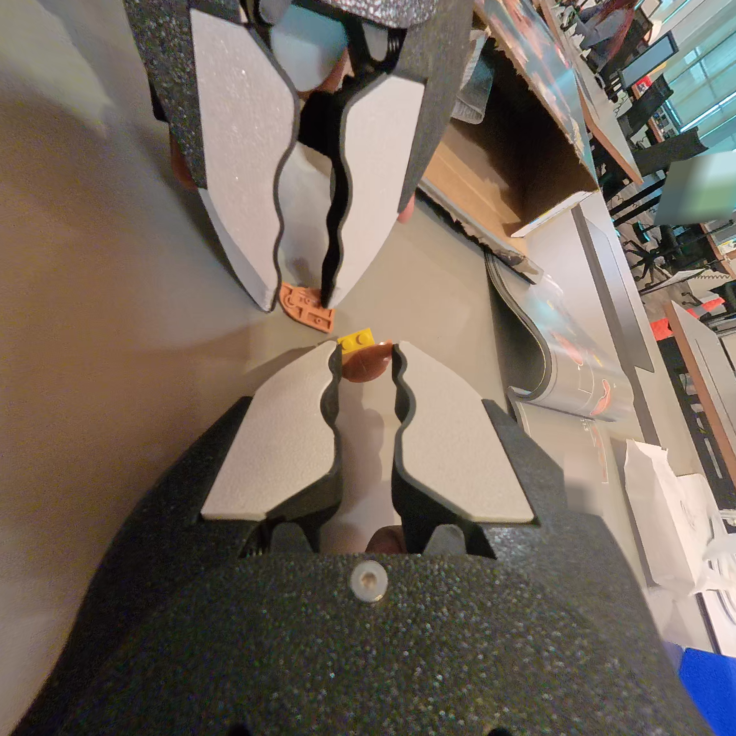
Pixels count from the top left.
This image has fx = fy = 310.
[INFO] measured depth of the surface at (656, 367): 470 mm
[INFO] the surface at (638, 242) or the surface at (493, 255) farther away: the surface at (638, 242)
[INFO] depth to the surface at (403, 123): 108 mm
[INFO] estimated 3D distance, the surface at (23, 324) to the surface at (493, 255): 306 mm
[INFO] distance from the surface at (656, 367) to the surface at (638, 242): 5410 mm
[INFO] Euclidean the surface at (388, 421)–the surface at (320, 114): 145 mm
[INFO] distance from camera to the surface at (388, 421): 170 mm
